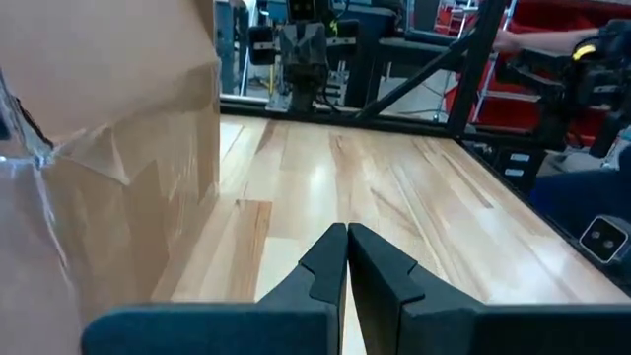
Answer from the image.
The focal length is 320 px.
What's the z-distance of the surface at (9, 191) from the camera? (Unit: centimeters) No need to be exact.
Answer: 12 cm, roughly.
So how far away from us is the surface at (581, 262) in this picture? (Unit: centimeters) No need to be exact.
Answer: Depth: 34 cm.
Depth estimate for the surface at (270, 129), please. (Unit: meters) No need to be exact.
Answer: It's 0.56 m away.
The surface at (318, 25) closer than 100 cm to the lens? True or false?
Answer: True
